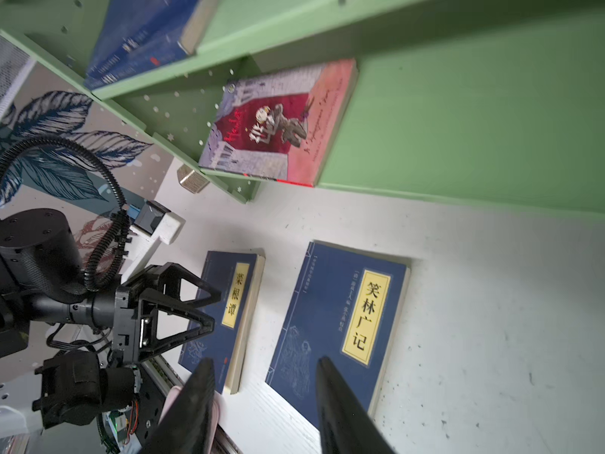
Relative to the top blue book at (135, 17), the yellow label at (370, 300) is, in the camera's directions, 0.207 m to the right, 0.211 m down and 0.119 m forward.
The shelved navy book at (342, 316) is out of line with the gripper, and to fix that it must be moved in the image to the left.
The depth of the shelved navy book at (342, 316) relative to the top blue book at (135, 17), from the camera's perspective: farther.
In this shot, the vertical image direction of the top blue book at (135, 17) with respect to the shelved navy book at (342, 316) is up.
